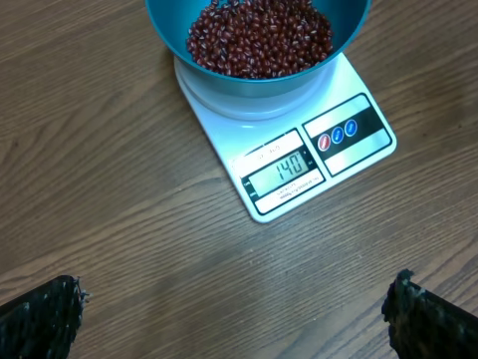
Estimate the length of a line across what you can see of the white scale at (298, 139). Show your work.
Actual span ≈ 15.1 cm
Edge pixels: (213, 145), (353, 68)
Span in the image = √((353 - 213)² + (145 - 68)²) = 160 px
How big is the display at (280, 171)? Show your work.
Actual span ≈ 5.1 cm
Edge pixels: (254, 187), (303, 159)
Span in the image = √((303 - 254)² + (187 - 159)²) = 56 px
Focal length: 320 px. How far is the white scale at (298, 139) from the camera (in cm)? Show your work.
Distance = focal length · actual span / span in the image = 320 · 15.1 / 160 = 30.2 cm
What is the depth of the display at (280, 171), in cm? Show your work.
Distance = focal length · actual span / span in the image = 320 · 5.1 / 56 = 29.1 cm
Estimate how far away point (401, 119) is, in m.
0.32
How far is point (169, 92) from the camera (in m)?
0.33
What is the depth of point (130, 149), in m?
0.32
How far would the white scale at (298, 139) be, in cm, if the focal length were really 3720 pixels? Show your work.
Distance = focal length · actual span / span in the image = 3720 · 15.1 / 160 = 351.1 cm
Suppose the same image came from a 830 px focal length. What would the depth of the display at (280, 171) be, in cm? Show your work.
Distance = focal length · actual span / span in the image = 830 · 5.1 / 56 = 75.6 cm
